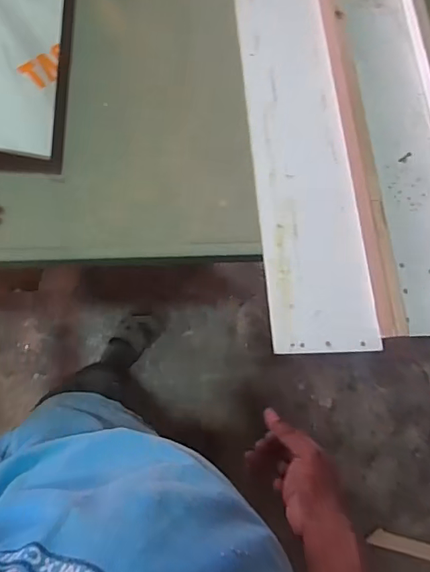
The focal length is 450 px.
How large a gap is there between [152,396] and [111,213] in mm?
878

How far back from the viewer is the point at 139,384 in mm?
1402

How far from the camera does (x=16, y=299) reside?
4.753 feet

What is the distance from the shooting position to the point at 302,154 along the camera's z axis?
688mm

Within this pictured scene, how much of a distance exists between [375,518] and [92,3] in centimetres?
150.6

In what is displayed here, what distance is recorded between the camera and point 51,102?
1.872 ft

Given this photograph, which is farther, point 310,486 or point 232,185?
point 232,185

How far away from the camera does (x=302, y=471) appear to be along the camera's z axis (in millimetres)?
593

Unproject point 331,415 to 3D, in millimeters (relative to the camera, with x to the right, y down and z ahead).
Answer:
(318, 353, 1479)

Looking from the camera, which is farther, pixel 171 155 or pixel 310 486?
pixel 171 155

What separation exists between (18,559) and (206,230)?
0.500m

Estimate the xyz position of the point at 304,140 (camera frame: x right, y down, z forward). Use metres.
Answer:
(0.132, -0.227, 0.693)

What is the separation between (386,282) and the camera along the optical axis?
25.46 inches

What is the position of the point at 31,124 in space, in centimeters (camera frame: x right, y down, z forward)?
(-25.1, -22.2, 55.6)

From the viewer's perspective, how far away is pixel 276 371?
58.52 inches

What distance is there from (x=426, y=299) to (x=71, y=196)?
0.512 meters

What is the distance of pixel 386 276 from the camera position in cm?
64.7

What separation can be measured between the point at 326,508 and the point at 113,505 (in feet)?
1.116

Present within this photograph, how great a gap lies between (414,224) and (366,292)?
118 mm

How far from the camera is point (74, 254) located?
63.5cm

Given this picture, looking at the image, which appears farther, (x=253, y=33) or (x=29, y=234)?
(x=253, y=33)
